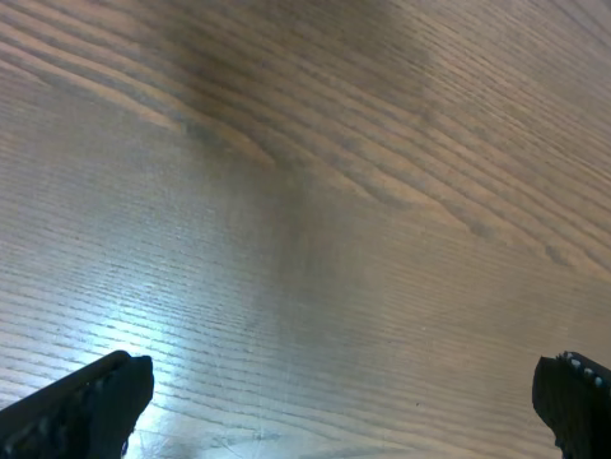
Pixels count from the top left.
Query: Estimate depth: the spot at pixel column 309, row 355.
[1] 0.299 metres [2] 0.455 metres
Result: 1
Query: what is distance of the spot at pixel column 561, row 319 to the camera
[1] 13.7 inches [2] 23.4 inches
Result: 1
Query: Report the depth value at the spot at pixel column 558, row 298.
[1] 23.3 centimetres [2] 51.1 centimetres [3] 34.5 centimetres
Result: 3
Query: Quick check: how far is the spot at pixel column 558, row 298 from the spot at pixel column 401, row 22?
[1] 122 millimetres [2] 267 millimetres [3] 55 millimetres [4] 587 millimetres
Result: 2
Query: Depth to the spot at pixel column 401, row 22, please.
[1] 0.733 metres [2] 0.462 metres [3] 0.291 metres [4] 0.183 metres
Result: 3
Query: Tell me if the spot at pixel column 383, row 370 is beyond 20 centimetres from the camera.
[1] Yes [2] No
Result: 1
